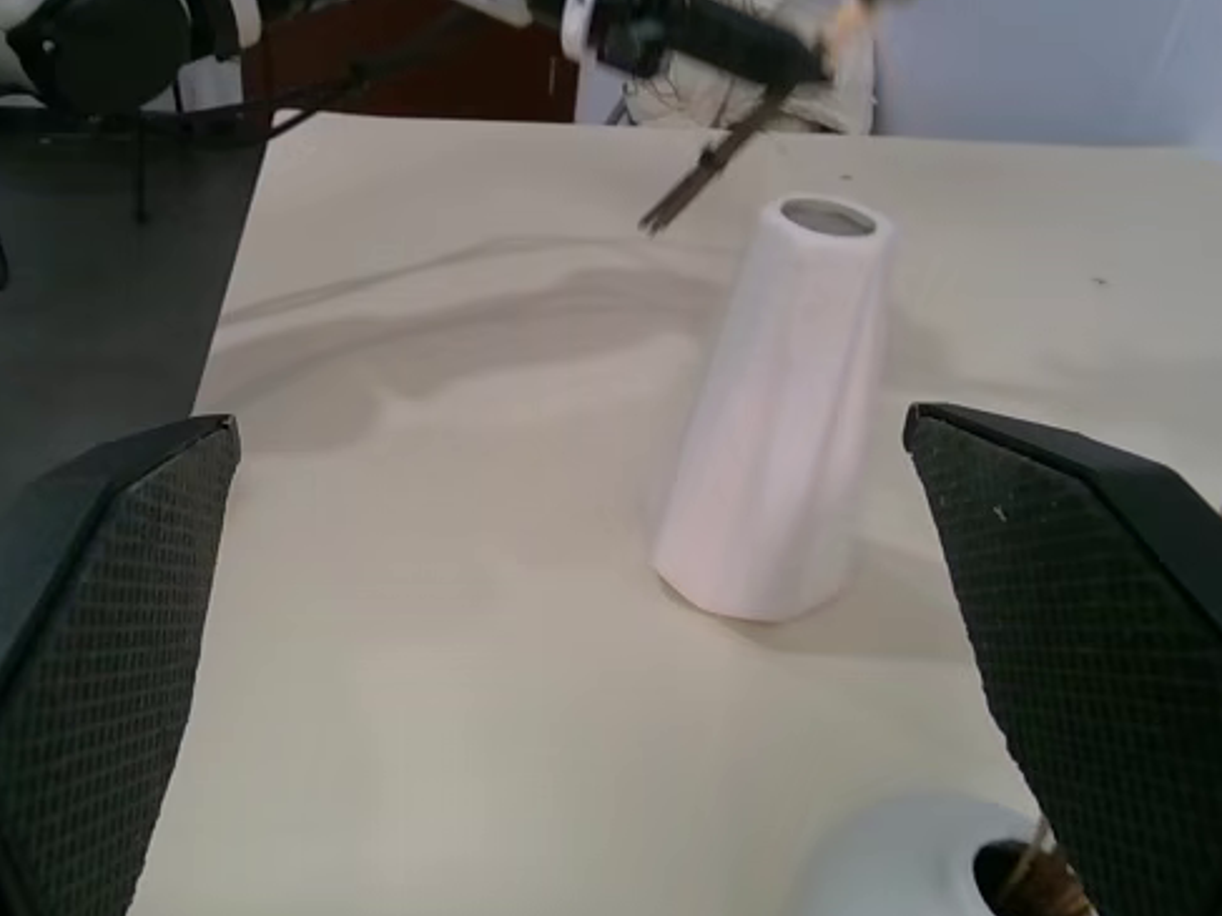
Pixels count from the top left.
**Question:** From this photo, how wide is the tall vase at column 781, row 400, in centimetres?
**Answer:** 5.8

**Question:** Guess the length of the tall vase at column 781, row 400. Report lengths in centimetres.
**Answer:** 15.2

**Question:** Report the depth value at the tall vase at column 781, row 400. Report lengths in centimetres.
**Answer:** 31.7

